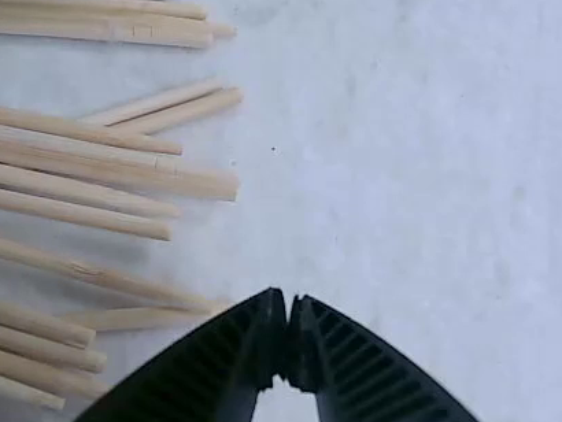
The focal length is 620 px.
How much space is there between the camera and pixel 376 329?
0.20 metres

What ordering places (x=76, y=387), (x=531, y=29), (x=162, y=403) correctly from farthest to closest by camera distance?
(x=531, y=29), (x=76, y=387), (x=162, y=403)

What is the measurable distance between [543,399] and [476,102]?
4.36 inches

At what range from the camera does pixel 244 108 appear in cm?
21.3

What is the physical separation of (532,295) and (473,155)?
5.5cm

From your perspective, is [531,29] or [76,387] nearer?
[76,387]

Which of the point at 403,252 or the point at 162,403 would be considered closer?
the point at 162,403

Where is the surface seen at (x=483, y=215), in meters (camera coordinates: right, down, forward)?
(0.072, 0.002, 0.218)

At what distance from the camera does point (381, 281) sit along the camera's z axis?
20.1 centimetres

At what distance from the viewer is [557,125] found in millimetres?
239

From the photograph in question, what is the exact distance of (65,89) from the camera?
20.1 centimetres

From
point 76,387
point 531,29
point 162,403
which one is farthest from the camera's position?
point 531,29

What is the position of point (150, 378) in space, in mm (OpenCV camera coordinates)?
(-22, 28, 105)

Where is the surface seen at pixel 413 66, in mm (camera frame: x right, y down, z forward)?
(51, -56, 235)

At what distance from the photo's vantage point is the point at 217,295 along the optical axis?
18.8cm

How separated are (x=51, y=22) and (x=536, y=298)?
185mm

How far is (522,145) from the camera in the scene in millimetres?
232

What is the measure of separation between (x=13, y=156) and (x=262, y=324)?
0.332ft

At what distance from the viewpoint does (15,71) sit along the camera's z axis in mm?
200

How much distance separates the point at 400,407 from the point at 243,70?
0.493 feet

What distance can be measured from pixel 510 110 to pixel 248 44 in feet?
0.34

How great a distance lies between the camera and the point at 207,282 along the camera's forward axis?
0.619 ft
